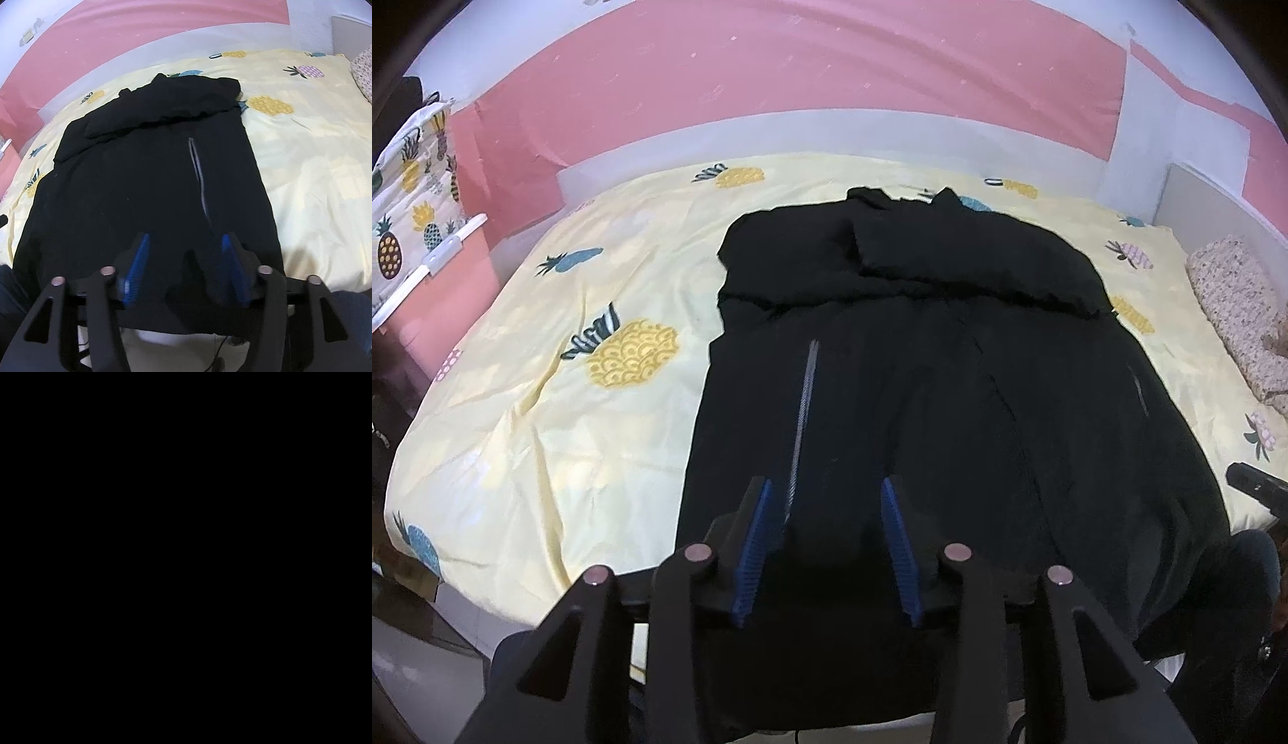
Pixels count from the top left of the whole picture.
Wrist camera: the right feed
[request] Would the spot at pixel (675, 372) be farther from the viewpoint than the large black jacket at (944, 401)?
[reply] yep
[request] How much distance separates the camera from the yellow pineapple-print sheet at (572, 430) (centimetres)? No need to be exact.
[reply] Seen from the camera, the yellow pineapple-print sheet at (572, 430) lies at a depth of 26 cm.
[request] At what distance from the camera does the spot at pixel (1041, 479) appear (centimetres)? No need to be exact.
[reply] From the lens, the spot at pixel (1041, 479) is about 20 cm away.
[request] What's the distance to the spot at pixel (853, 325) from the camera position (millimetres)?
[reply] The camera is separated from the spot at pixel (853, 325) by 303 mm.
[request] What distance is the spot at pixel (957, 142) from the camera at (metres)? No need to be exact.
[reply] Along the camera's viewing axis, the spot at pixel (957, 142) is 0.69 m out.
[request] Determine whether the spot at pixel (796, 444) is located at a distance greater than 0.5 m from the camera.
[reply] nope
